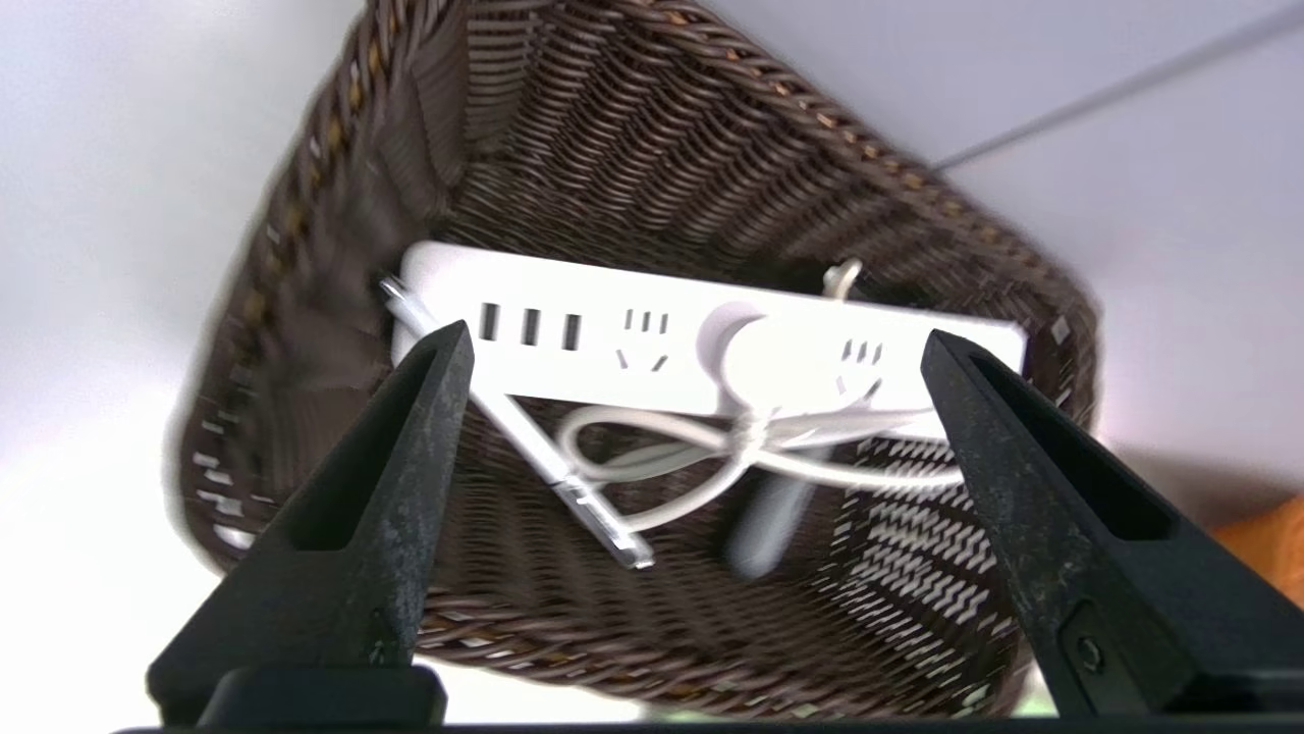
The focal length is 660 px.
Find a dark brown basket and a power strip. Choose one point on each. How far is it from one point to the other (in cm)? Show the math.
Dark brown basket: at (582, 130), depth: about 25.8 cm
Power strip: at (595, 334), depth: about 23.2 cm
Gap across the image: about 8.2 cm
Depth gap = 25.8 - 23.2 = 2.6 cm
Total distance = sqrt(gap across the image^2 + depth gap^2) = sqrt(8.2^2 + 2.6^2) = 8.6 cm
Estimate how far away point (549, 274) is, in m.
0.23
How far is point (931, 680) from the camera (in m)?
0.26
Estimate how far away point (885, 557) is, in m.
0.31
